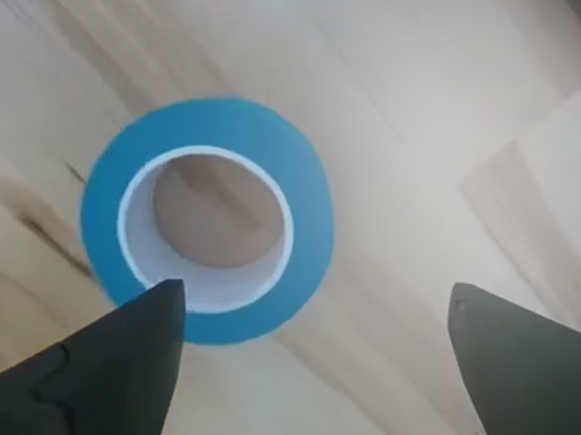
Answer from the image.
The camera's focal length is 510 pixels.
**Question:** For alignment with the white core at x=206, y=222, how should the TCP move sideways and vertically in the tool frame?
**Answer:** 2.9 centimeters to the left / 0.3 centimeters up

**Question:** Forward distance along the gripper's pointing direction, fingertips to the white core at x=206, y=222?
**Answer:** 4.0 centimeters

